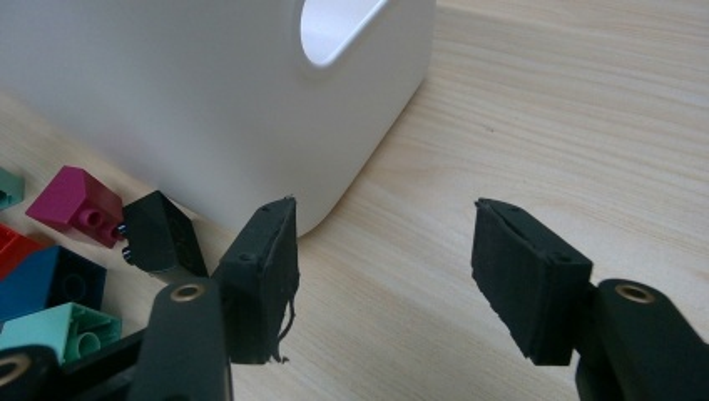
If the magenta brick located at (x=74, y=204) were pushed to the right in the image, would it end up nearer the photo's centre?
Yes
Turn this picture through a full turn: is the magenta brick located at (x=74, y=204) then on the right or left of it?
Left
